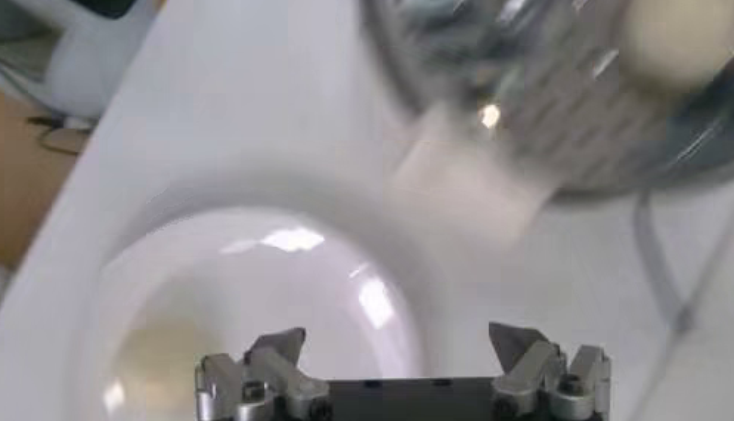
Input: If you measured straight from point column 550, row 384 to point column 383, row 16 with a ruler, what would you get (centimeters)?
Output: 23.7
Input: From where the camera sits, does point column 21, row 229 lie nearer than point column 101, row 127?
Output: no
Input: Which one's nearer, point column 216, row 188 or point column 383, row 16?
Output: point column 383, row 16
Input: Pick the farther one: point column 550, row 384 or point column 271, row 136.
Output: point column 271, row 136
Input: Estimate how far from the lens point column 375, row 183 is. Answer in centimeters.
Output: 46.4
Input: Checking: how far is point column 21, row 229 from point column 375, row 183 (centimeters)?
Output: 106.2
